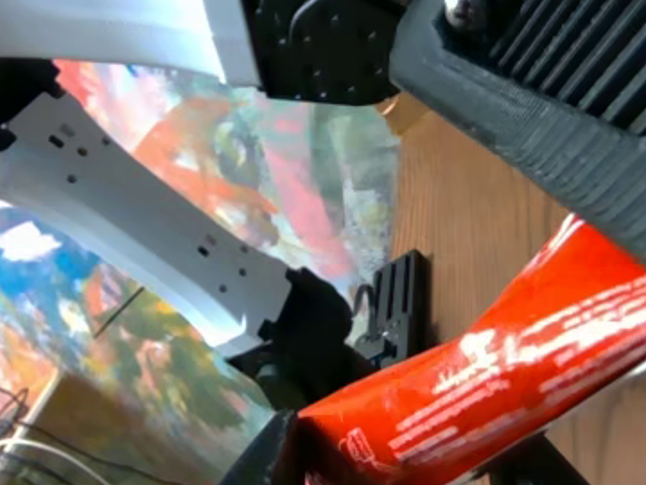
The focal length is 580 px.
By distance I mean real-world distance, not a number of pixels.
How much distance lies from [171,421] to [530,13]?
1.634 meters

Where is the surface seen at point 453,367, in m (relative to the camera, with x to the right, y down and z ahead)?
(0.017, 0.016, 0.073)

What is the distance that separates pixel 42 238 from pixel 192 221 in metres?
0.994

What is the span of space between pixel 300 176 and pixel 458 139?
0.356m

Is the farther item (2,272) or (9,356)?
(9,356)

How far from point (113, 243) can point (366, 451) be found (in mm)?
313

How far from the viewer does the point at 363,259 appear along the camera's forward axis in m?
1.122

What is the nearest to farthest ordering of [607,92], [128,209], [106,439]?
1. [607,92]
2. [128,209]
3. [106,439]

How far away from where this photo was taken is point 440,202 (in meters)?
0.693

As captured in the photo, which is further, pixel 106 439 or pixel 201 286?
pixel 106 439

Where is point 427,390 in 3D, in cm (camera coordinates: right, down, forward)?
(1.4, 1.9, 7.5)

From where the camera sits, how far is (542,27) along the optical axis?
0.077 metres

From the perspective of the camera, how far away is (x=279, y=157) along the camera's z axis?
103.3 cm

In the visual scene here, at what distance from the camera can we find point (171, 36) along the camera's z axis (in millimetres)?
219

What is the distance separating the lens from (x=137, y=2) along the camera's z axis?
0.704 ft

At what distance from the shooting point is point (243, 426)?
155.4 cm

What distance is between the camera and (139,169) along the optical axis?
383mm

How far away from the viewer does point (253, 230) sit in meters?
1.125

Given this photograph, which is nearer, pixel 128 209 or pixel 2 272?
pixel 128 209

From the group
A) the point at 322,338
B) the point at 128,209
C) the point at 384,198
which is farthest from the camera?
the point at 384,198

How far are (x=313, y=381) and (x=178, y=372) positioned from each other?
1104mm

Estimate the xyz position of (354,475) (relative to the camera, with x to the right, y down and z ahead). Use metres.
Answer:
(0.005, 0.034, 0.085)

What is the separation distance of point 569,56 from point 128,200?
337mm
